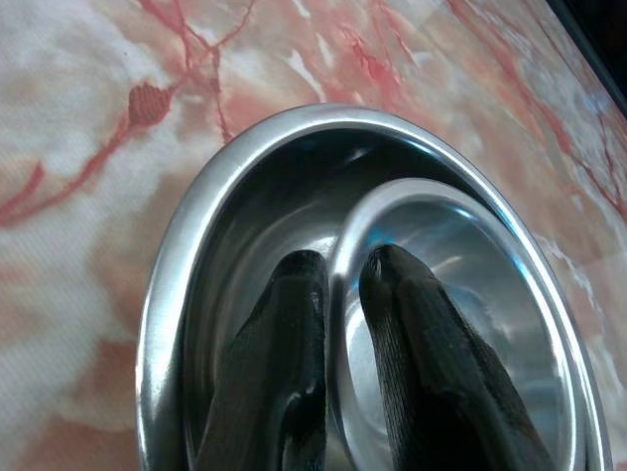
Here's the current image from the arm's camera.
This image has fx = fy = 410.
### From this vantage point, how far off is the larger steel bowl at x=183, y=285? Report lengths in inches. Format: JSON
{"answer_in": 3.8}

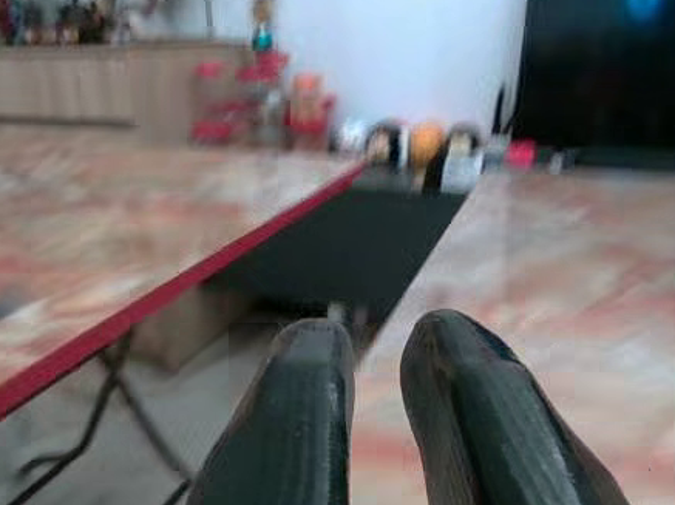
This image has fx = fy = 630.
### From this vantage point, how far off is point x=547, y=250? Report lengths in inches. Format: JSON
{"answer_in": 25.2}

